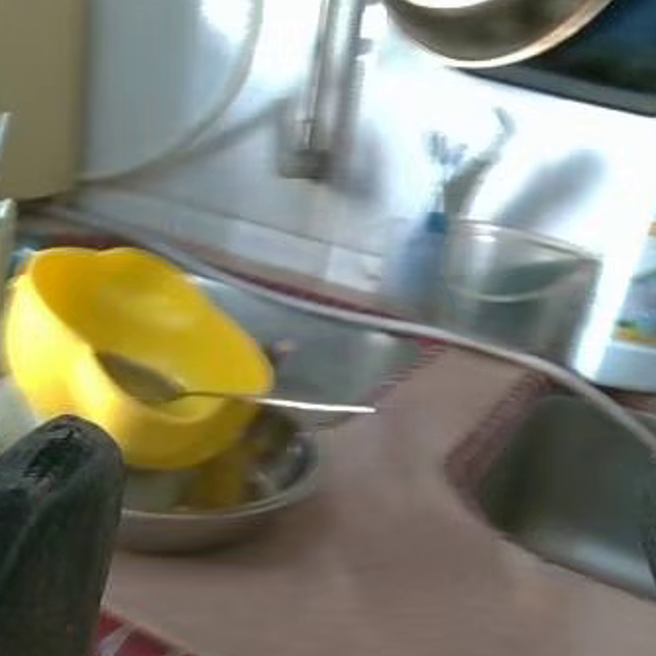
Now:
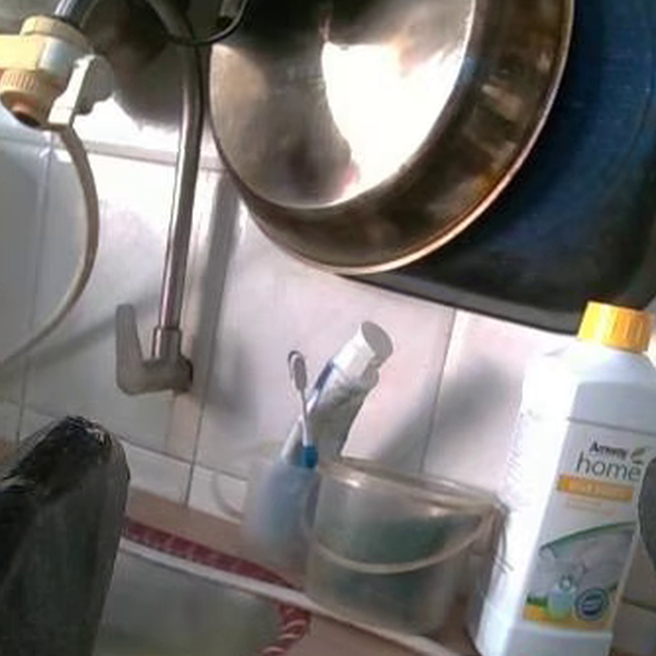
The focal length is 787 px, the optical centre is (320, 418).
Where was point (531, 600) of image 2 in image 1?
[623, 323]
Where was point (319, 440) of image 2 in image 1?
[449, 209]
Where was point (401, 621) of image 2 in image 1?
[517, 343]
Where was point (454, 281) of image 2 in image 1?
[564, 71]
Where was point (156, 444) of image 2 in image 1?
[296, 228]
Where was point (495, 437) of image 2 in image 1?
[591, 208]
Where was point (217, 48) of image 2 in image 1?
out of view
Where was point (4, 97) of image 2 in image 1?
out of view
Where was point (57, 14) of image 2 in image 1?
out of view
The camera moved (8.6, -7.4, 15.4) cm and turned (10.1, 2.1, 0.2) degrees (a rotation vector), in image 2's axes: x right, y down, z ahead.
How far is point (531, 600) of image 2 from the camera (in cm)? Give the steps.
Match in image 1: (623, 323)
Lens distortion: small
Without the rotation = (623, 323) rotated by (-10.1, -2.1, -0.2) degrees = (589, 462)
Shift in y = 462 - 600 = -138 px
Pixels from centre = 462 - 418 = 44 px
Depth = (focal length * move down - pixels from centre * move ahead) / shift = (787 * (-7.4) - 44 * 15.4) / (-138) = (-5823.8 - 677.6) / (-138) = -6501.4 / (-138) = 47.1 cm
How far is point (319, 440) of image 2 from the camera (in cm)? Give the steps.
Match in image 1: (449, 209)
Lens distortion: small
Without the rotation = (449, 209) rotated by (-10.1, -2.1, -0.2) degrees = (416, 353)
Shift in x = 416 - 319 = 97 px
Pixels from centre = 416 - 320 = 96 px
Depth = (focal length * move right - pixels from centre * move ahead) / shift = (787 * 8.6 - 96 * 15.4) / 97 = (6768.2 - 1478.4) / 97 = 5289.8 / 97 = 54.5 cm
